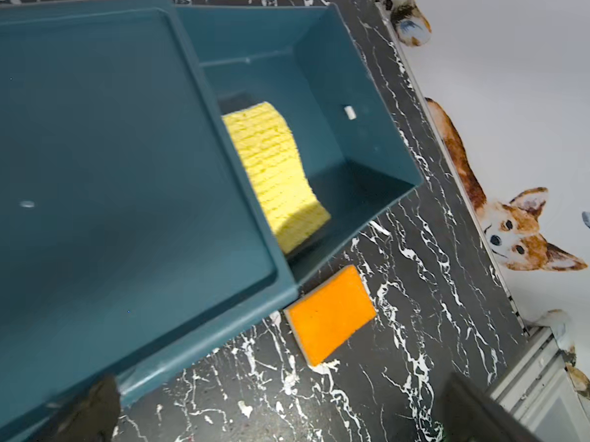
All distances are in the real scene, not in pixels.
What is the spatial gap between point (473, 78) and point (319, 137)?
1.449ft

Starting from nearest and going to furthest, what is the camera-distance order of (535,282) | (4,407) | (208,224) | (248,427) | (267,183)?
1. (4,407)
2. (208,224)
3. (267,183)
4. (248,427)
5. (535,282)

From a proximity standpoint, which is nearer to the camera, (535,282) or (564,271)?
(564,271)

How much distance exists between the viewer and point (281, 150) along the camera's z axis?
265 mm

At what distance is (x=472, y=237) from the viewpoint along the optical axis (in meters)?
0.61

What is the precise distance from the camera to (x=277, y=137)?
0.27 meters

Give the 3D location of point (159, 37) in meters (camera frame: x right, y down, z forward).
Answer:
(-0.077, -0.098, 0.179)

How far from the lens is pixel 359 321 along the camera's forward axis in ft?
1.45

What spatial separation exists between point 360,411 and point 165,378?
0.36 meters

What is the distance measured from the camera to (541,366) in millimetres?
616

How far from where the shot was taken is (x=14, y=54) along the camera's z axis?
0.475ft

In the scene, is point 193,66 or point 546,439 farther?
point 546,439

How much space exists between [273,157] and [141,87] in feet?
0.36

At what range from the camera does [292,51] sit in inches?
13.32

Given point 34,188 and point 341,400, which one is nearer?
point 34,188

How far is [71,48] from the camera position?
0.16 metres

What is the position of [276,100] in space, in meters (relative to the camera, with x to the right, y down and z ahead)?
(-0.019, -0.112, 0.319)

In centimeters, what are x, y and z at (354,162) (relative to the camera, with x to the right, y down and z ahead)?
(6.2, -5.9, 34.9)

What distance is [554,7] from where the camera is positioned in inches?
19.26

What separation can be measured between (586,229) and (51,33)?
0.72 m

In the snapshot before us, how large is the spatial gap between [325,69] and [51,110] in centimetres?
24.8

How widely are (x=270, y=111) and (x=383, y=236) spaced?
30.8 centimetres

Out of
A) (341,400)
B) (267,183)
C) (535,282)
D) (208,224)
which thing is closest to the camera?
(208,224)
